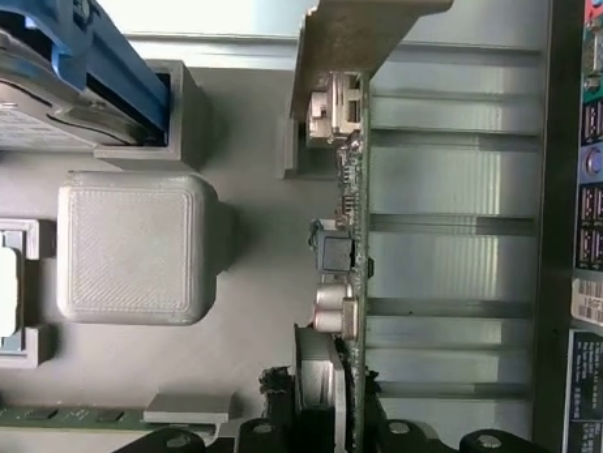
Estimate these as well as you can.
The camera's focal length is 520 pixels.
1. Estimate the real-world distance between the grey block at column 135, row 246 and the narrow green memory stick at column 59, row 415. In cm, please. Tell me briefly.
16.6 cm
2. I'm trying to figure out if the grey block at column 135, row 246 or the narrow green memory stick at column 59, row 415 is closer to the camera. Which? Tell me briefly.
The grey block sits closer.
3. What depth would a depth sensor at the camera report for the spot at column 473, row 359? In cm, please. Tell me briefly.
Approximately 24.4 cm.
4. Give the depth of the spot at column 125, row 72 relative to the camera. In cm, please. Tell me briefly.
Close to 14.6 cm.
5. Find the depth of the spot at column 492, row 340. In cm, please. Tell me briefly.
The depth is 24.4 cm.
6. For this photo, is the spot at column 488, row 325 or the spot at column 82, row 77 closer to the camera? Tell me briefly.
Should be the spot at column 82, row 77.
